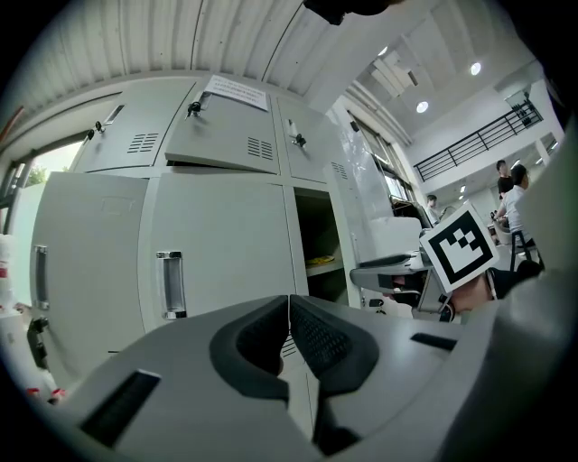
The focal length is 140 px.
Looking at this photo, is the point at <245, 235> or the point at <372, 285> farther from where the picture was taken? Return JSON.
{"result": "point at <245, 235>"}
Depth estimate for the handle at <170, 283>, please. Give it in cm. Return JSON.
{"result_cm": 16.9}
How do the point at <233, 220> and the point at <404, 170> compare, which is closer to the camera? Return JSON.
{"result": "point at <233, 220>"}
Could you check which is nearer to the camera, the point at <223, 125> or the point at <210, 217>? Return JSON.
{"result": "point at <210, 217>"}
